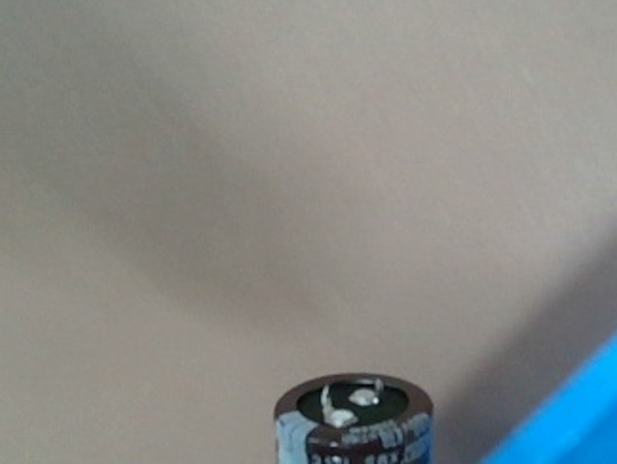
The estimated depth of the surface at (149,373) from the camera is 0.271m.
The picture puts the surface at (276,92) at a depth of 0.242m.
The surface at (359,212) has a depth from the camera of 0.246m.
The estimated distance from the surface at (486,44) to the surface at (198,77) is 0.093m.
